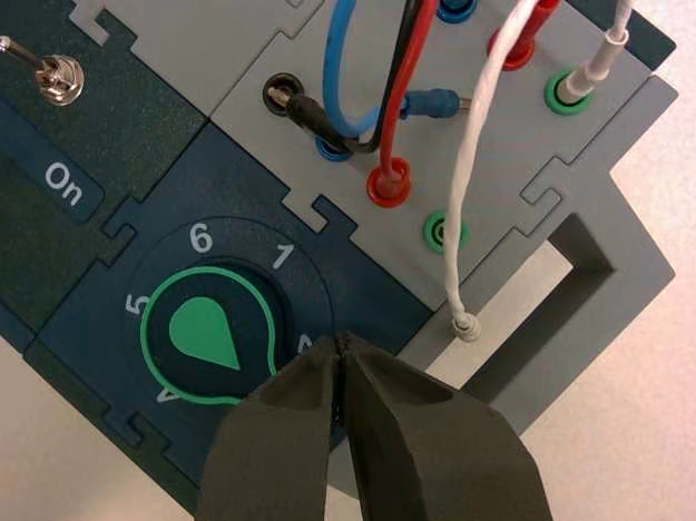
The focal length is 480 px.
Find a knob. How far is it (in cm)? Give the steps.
Pixel: (208, 335)
Opposite edges: (212, 265), (212, 403)
Size in the image = 403 - 265 = 138 px
Actual size ≈ 4.1 cm
Depth = focal length × actual size / size in the image = 480 × 4.1 / 138 = 14.3 cm
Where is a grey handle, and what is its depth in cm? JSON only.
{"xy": [565, 302], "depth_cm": 15.8}
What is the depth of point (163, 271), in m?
0.162
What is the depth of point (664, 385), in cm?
22.7
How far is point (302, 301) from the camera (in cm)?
15.7
